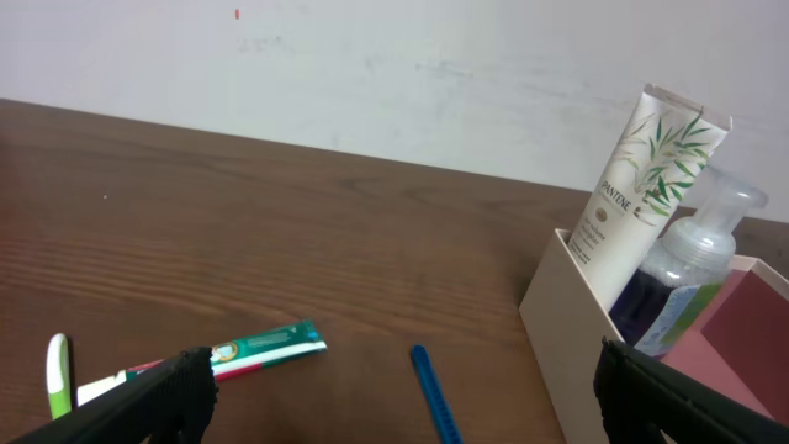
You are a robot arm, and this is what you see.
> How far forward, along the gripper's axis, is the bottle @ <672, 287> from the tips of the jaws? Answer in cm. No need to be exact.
16 cm along the approach axis.
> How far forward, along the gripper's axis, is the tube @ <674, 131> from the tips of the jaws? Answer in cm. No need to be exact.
16 cm along the approach axis.
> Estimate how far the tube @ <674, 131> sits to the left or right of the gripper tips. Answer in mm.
For the tube @ <674, 131>: 164 mm right.
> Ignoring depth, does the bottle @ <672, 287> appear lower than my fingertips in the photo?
No.
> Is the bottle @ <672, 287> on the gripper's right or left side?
It's right for the bottle @ <672, 287>.
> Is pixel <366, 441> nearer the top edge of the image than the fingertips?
No.
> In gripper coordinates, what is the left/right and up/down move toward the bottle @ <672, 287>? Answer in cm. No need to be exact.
Move 19 cm right and 9 cm down.
